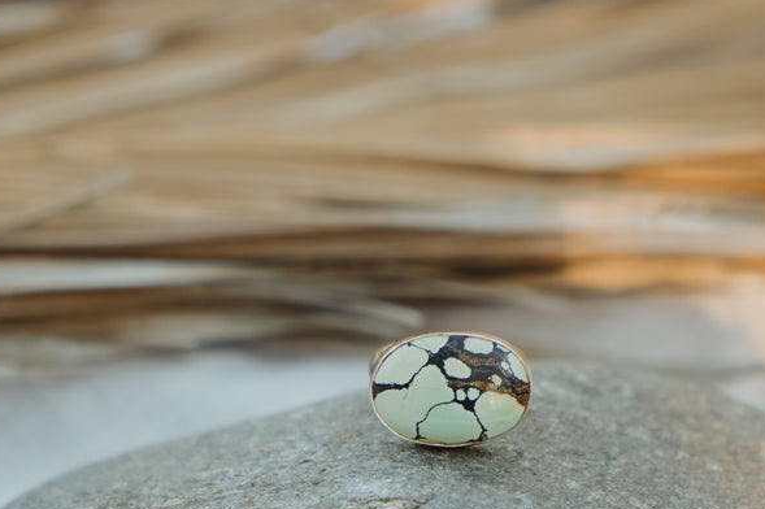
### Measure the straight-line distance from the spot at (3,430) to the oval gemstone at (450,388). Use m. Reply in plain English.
The straight-line distance between the spot at (3,430) and the oval gemstone at (450,388) is 0.105 m.

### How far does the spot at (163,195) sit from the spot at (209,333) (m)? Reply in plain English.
The spot at (209,333) and the spot at (163,195) are 0.027 m apart.

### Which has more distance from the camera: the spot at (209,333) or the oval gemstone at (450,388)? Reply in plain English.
Between the spot at (209,333) and the oval gemstone at (450,388), the one that lies farther from the camera is the spot at (209,333).

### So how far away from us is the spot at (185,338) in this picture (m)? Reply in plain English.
The depth of the spot at (185,338) is 0.352 m.

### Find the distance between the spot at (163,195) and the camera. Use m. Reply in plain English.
Judging by eye, the spot at (163,195) is 0.358 m from the camera.

